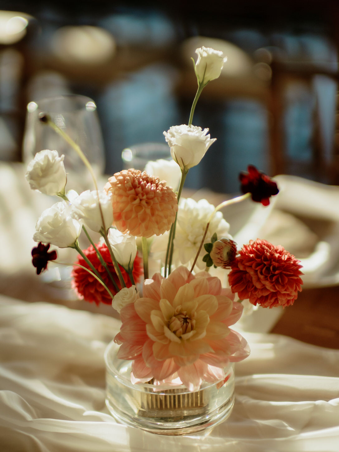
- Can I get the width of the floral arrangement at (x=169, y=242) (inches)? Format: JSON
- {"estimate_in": 9.2}
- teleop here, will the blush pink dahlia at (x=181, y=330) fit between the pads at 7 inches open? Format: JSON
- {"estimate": true}
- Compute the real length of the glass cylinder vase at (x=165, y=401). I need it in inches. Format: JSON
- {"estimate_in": 4.0}
